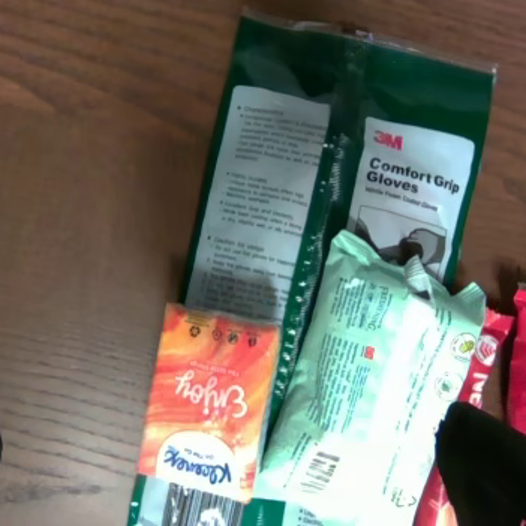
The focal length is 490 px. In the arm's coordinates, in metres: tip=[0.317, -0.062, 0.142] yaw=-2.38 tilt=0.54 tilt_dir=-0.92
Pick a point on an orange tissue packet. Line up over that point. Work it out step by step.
Orange tissue packet: at (216, 361)
Going straight down, the gripper lands at: (195, 359)
Gap right in the picture ≈ 0.009 m
Gap up in the picture ≈ 0.000 m
Picture right, in the arm's axes = (cos(yaw), sin(yaw)) = (cos(-2.38), sin(-2.38)) = (-0.724, -0.690)
Picture up, in the arm's axes = (-sin(yaw), cos(yaw)) = (0.690, -0.724)
Move = gap right × picture right + gap up × picture up = 0.009 × (-0.724, -0.690) + 0.000 × (0.690, -0.724) = (-0.007, -0.006) m
Goal = tip + move = (0.317, -0.062) + (-0.007, -0.006) = (0.310, -0.068) m
Distance to move = √((-0.007)² + (-0.006)²) = 0.009 m
Lined up to begin with (within 0.02 m)? 0.009 < 0.02, so yes
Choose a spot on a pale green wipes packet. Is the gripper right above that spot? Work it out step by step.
Pale green wipes packet: at (396, 330)
Going straight down, the gripper lands at: (195, 359)
Gap right in the picture ≈ 0.088 m
Gap up in the picture ≈ 0.013 m
Picture right, in the arm's axes = (cos(yaw), sin(yaw)) = (cos(-2.38), sin(-2.38)) = (-0.724, -0.690)
Picture up, in the arm's axes = (-sin(yaw), cos(yaw)) = (0.690, -0.724)
Move = gap right × picture right + gap up × picture up = 0.088 × (-0.724, -0.690) + 0.013 × (0.690, -0.724) = (-0.055, -0.070) m
Goal = tip + move = (0.317, -0.062) + (-0.055, -0.070) = (0.262, -0.132) m
Distance to move = √((-0.055)² + (-0.070)²) = 0.089 m
Lined up (within 0.02 m)? 0.089 ≥ 0.02, so no
